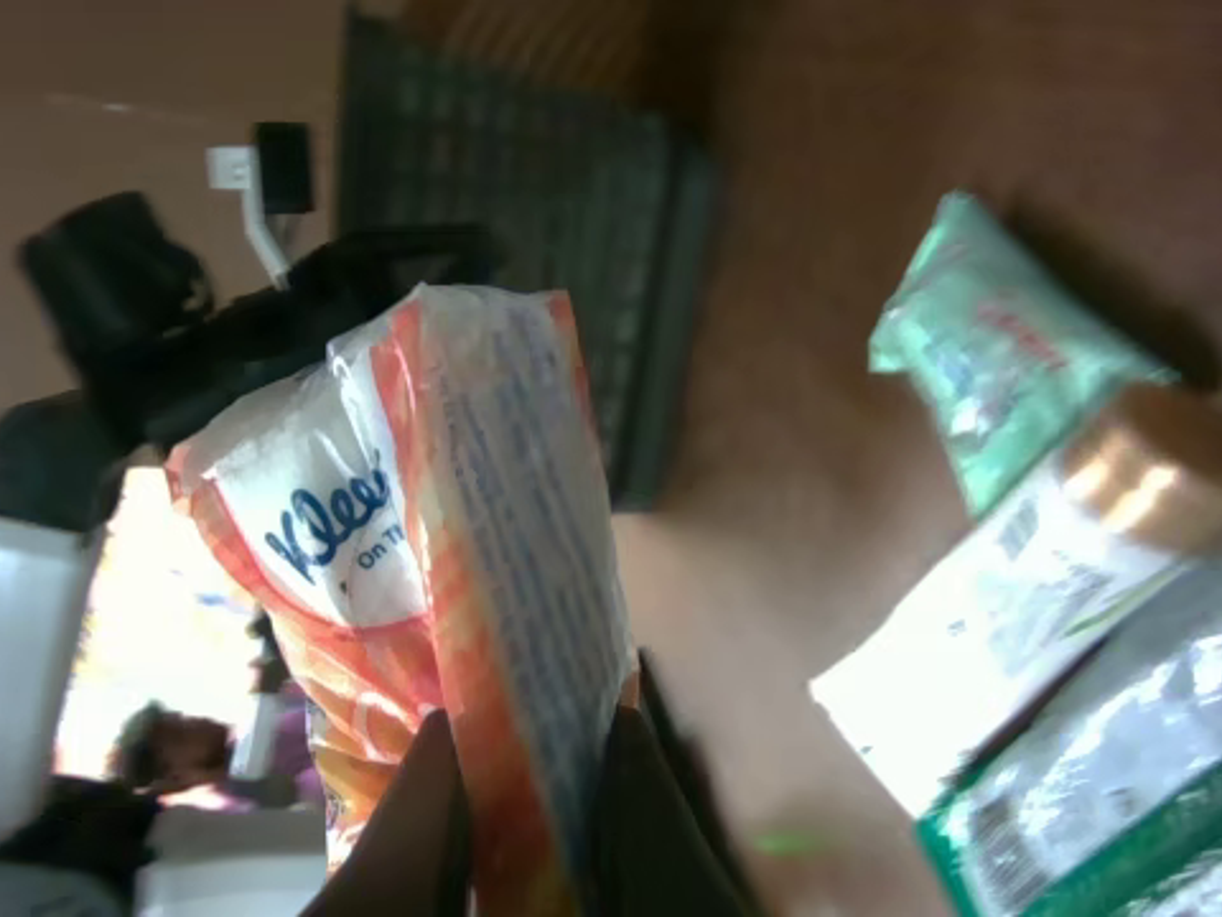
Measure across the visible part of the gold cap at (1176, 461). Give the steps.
Real span ~ 4.4 cm
Endpoints: (1120, 534), (1216, 411)
Span in the image = sqrt((1216 - 1120)**2 + (534 - 411)**2) = 156 px
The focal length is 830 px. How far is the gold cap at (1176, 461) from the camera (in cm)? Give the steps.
Depth = focal length * real span / span in the image = 830 * 4.4 / 156 = 23.4 cm
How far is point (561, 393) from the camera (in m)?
0.096
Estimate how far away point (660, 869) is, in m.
0.061
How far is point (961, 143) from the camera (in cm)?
37.2
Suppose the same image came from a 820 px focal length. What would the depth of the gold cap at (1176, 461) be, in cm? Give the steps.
Depth = focal length * real span / span in the image = 820 * 4.4 / 156 = 23.1 cm
